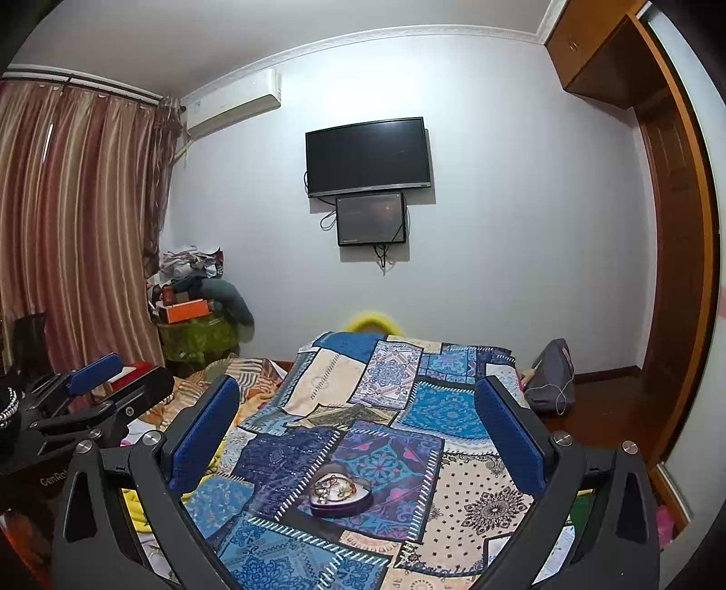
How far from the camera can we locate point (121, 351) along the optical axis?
55.18 inches

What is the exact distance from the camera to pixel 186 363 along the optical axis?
163.8cm

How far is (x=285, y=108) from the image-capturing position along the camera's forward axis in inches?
62.92

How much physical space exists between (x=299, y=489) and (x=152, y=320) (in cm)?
177.1

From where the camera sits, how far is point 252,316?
6.412ft

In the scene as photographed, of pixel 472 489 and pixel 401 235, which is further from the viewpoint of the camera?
pixel 401 235

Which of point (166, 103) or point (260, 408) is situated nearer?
point (260, 408)

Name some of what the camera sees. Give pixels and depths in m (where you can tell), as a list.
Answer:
- patchwork cloth [408, 408]
- grey bag [551, 376]: 1.273 m

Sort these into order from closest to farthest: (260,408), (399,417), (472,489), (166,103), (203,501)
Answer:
(472,489) → (203,501) → (399,417) → (260,408) → (166,103)

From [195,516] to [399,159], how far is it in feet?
5.70

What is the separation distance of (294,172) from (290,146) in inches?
7.88

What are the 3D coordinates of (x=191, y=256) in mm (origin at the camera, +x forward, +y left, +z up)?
(1661, 1106, 301)

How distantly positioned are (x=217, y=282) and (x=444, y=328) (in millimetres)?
1490

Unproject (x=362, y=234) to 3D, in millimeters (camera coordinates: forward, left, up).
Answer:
(1571, -47, 377)

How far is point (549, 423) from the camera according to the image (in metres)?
1.17

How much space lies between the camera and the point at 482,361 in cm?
87.1

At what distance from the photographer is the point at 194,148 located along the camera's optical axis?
1.84 meters

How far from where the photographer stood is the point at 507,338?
154.7 cm
